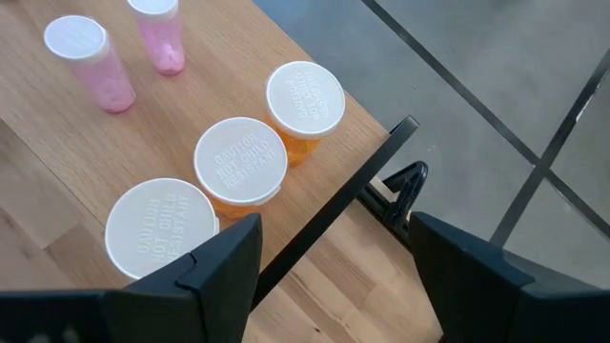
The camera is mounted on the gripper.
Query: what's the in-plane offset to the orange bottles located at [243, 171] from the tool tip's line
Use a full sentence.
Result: To point right at the orange bottles located at [243, 171], I need to shift 44 millimetres left and 3 millimetres up.
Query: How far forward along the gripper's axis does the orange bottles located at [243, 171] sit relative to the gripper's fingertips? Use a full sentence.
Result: The orange bottles located at [243, 171] lie ahead of the gripper tips, along the gripper axis, by 44 millimetres.
